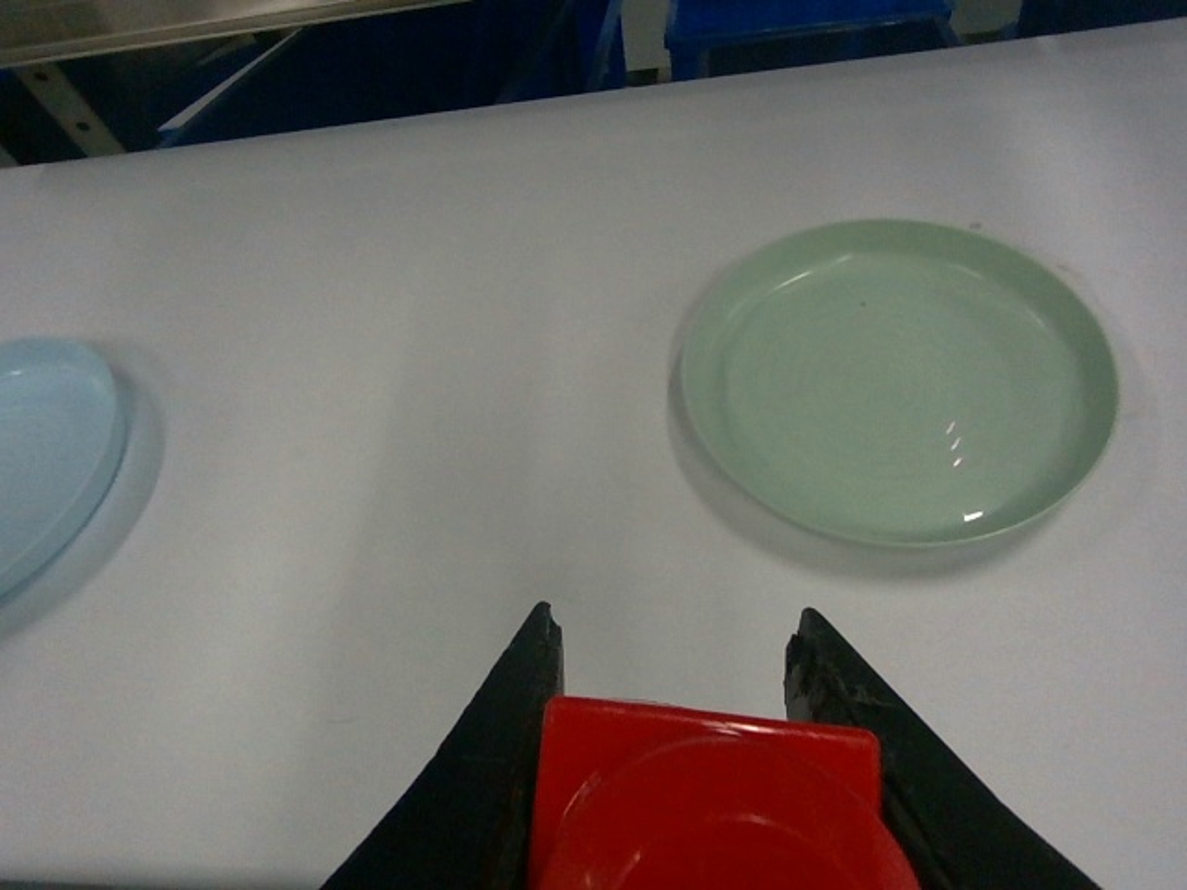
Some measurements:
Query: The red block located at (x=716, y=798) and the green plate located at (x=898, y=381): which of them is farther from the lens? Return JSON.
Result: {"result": "green plate"}
